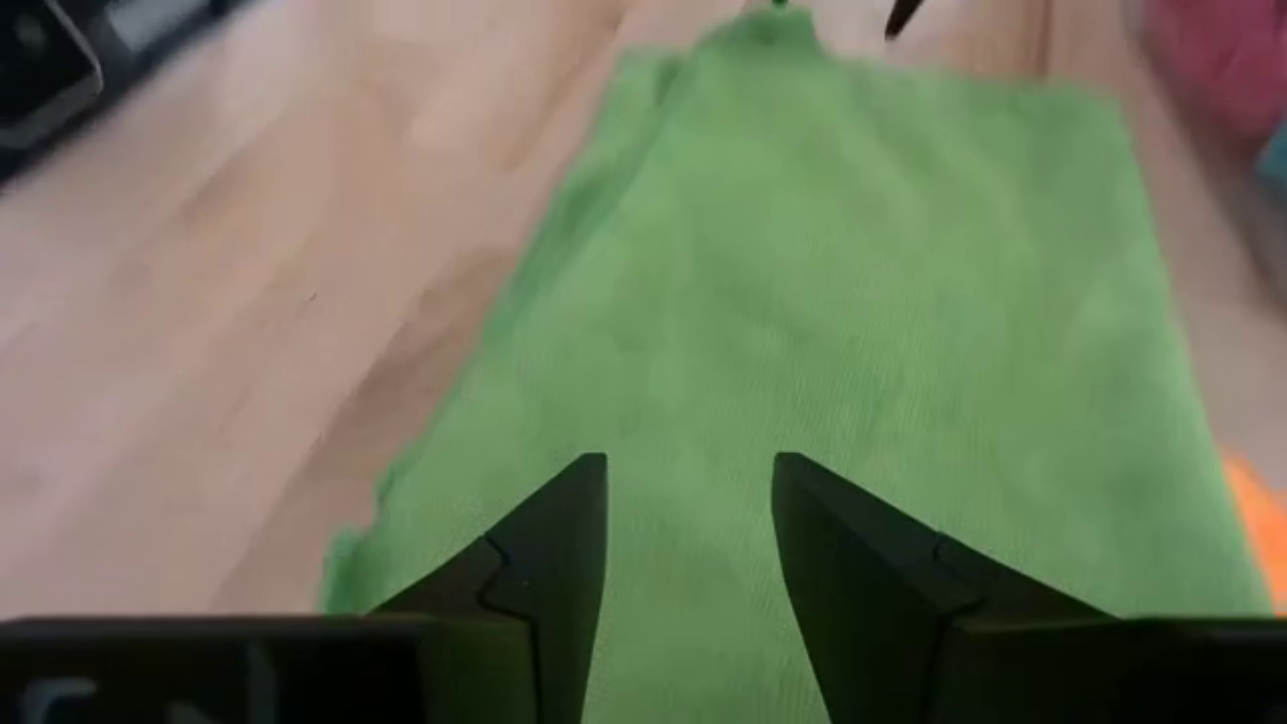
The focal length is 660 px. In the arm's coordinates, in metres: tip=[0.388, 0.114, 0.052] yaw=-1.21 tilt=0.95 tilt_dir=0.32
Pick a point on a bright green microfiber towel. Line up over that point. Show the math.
Bright green microfiber towel: at (841, 278)
Spot straight below the gripper: (666, 576)
Offset right in the picture ≈ 0.061 m
Offset up in the picture ≈ 0.099 m
Picture right, in the arm's axes = (cos(yaw), sin(yaw)) = (cos(-1.21), sin(-1.21)) = (0.353, -0.936)
Picture up, in the arm's axes = (-sin(yaw), cos(yaw)) = (0.936, 0.353)
Move = offset right × picture right + offset up × picture up = 0.061 × (0.353, -0.936) + 0.099 × (0.936, 0.353) = (0.114, -0.022) m
Target = tip + move = (0.388, 0.114) + (0.114, -0.022) = (0.502, 0.092) m
Distance to move = √(0.114² + (-0.022)²) = 0.116 m
Lined up already (within 0.02 m)? 0.116 ≥ 0.02, so no
